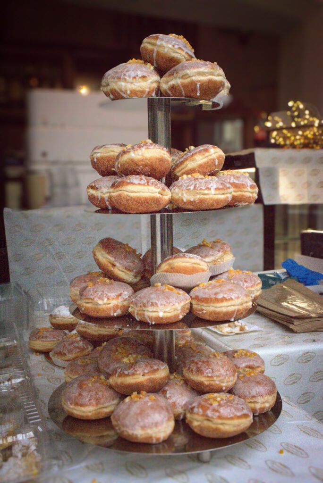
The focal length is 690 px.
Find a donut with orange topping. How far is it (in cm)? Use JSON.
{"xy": [218, 415], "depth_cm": 93.1}
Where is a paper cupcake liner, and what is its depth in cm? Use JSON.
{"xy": [181, 279], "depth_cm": 102.5}
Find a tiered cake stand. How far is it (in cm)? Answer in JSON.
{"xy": [167, 330], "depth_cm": 106.6}
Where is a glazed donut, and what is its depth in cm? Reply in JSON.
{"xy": [194, 80], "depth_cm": 100.0}
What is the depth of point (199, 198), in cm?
99.3
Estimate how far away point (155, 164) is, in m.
1.002
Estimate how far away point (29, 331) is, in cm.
129.1
